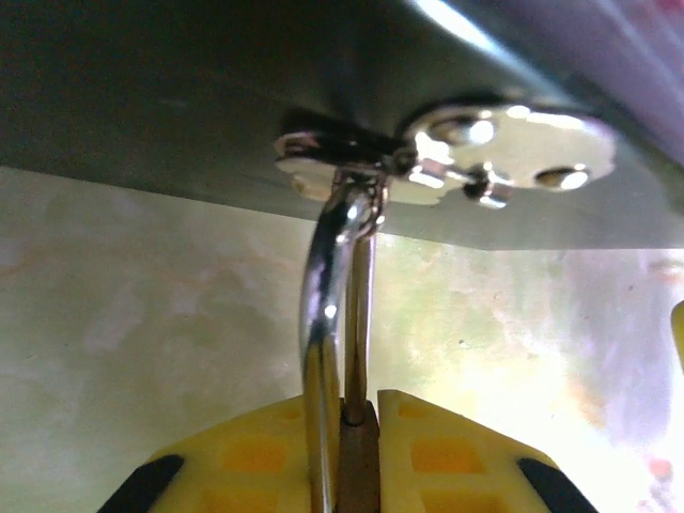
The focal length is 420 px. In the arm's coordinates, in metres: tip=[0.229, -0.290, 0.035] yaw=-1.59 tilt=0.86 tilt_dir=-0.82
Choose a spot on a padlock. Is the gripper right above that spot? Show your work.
Padlock: at (362, 463)
Where the gripper would land: (294, 369)
Error right in the picture ≈ -0.015 m, after correcting for the viewing angle (in raw pixels, the point is right of the landing spot)
Error up in the picture ≈ -0.005 m
Picture right, in the arm's axes = (cos(yaw), sin(yaw)) = (cos(-1.59), sin(-1.59)) = (-0.019, -1.000)
Picture up, in the arm's axes = (-sin(yaw), cos(yaw)) = (1.000, -0.019)
Move = error right · picture right + error up · picture up = -0.015 · (-0.019, -1.000) + (-0.005) · (1.000, -0.019) = (-0.005, 0.015) m
Goal = tip + move = (0.229, -0.290) + (-0.005, 0.015) = (0.224, -0.275) m
Length of the move = √((-0.005)² + 0.015²) = 0.016 m
Lined up (within 0.02 m)? 0.016 < 0.02, so yes
